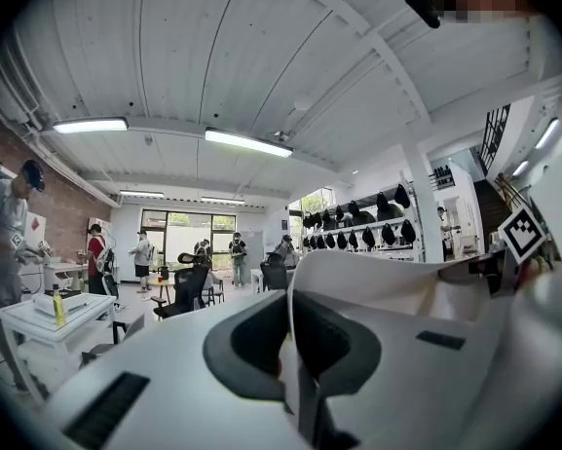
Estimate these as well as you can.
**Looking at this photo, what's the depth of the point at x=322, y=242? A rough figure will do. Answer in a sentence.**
Seen from the camera, the point at x=322, y=242 lies at a depth of 2.5m.

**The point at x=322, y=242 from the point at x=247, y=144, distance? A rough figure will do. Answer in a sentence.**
Measured in 3D, the distance from the point at x=322, y=242 to the point at x=247, y=144 is 1.9m.

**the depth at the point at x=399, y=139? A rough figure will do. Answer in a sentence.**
Seen from the camera, the point at x=399, y=139 lies at a depth of 1.7m.

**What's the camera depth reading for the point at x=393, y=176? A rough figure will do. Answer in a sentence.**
The range from the camera to the point at x=393, y=176 is 4.9m.

